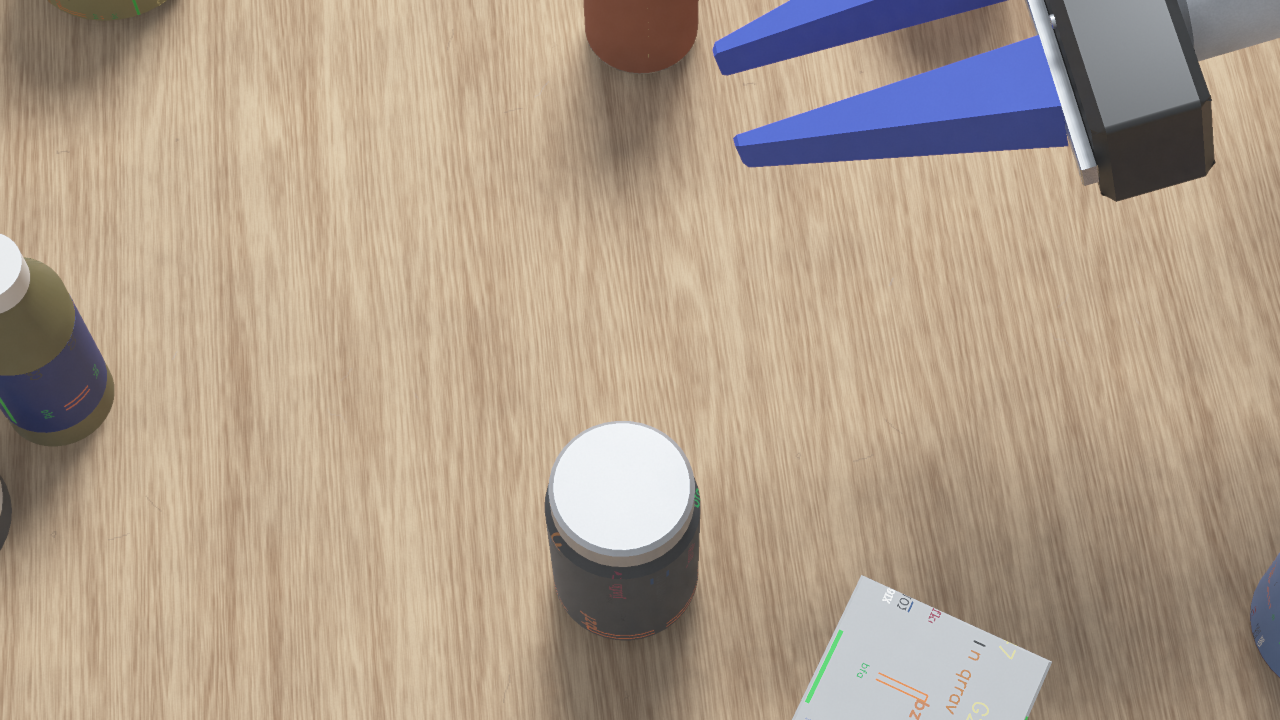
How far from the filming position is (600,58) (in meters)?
1.038

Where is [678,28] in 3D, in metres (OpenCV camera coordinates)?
(0.017, -0.150, 1.013)

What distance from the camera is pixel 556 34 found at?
1050 mm

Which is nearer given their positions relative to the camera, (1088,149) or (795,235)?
(1088,149)

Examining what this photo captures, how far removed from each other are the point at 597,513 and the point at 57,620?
24.8 centimetres

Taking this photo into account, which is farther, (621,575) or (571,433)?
(571,433)

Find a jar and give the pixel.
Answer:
(623, 530)

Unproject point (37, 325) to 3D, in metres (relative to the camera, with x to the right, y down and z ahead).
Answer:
(-0.238, -0.014, 0.883)

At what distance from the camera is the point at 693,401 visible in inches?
38.11

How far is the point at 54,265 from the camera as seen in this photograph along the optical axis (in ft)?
3.282

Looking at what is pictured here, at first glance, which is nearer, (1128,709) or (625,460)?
(625,460)

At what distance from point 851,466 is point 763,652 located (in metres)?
0.092

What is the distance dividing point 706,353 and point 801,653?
142 mm

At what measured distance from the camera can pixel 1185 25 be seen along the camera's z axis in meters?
0.732

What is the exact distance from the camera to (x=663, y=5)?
3.245ft

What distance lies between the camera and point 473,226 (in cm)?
100.7

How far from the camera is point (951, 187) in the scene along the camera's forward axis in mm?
1012

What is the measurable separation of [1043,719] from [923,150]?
0.265 m
